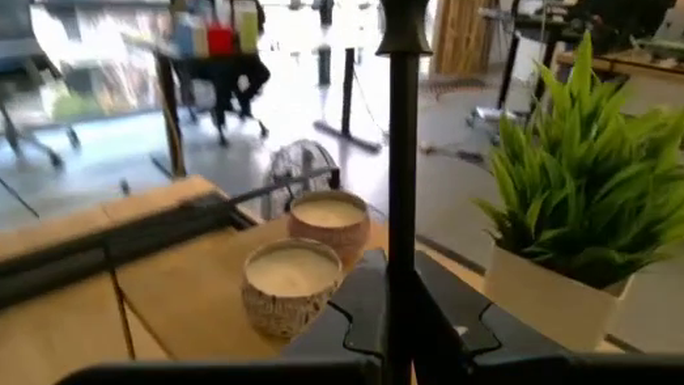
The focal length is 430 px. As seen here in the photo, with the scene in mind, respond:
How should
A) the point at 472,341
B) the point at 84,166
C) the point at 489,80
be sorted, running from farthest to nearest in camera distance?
the point at 489,80
the point at 84,166
the point at 472,341

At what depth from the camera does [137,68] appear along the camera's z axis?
339.3 cm

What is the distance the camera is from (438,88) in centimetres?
479.3

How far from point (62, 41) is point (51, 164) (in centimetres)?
95.5

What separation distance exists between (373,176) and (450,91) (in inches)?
98.61

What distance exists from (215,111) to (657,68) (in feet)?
9.152

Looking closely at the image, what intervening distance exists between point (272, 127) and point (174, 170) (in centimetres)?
104.5

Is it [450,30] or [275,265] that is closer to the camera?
[275,265]

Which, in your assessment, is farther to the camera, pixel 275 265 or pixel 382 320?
pixel 275 265

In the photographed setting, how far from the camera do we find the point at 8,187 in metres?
2.432

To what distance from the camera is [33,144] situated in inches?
111.83

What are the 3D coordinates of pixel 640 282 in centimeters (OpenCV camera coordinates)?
(130.8, 39.3, 177.1)

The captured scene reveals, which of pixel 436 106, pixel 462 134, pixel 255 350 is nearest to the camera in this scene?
pixel 255 350

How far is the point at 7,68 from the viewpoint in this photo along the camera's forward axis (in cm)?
253.5

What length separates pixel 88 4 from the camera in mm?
3076

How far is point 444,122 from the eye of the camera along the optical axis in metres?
3.739

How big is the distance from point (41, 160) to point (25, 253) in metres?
2.678

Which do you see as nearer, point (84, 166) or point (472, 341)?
point (472, 341)

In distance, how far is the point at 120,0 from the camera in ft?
10.445

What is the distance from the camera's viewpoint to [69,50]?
3.092 m

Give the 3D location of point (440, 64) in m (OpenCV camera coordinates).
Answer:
(1.213, -1.568, 5.145)

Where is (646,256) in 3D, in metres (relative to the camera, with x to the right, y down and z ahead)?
(0.144, 0.030, 0.191)

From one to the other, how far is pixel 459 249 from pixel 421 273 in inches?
81.16
